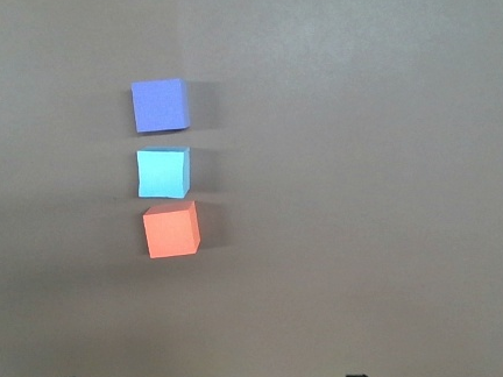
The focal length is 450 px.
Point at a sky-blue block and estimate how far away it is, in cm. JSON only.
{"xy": [163, 165], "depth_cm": 58.1}
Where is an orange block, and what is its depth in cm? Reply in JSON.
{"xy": [171, 223], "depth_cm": 59.2}
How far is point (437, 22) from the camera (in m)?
0.579
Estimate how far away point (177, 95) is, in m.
0.545
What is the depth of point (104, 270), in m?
0.670
